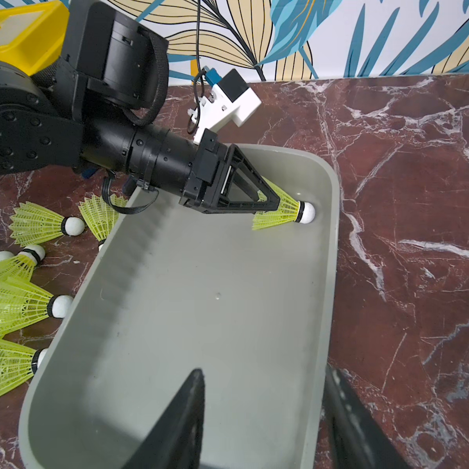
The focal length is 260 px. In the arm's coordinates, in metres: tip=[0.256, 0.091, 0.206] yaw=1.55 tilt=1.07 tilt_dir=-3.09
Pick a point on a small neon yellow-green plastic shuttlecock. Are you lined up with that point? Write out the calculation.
Small neon yellow-green plastic shuttlecock: at (20, 303)
Going straight down, the gripper lands at: (291, 409)
Gap right in the picture ≈ -0.313 m
Gap up in the picture ≈ 0.096 m
Picture right, in the arm's axes = (cos(yaw), sin(yaw)) = (cos(1.55), sin(1.55)) = (0.021, 1.000)
Picture up, in the arm's axes = (-sin(yaw), cos(yaw)) = (-1.000, 0.021)
Move = gap right × picture right + gap up × picture up = -0.313 × (0.021, 1.000) + 0.096 × (-1.000, 0.021) = (-0.103, -0.311) m
Target = tip + move = (0.256, 0.091) + (-0.103, -0.311) = (0.153, -0.220) m
Length of the move = √((-0.103)² + (-0.311)²) = 0.328 m
Lined up (within 0.02 m)? 0.328 ≥ 0.02, so no
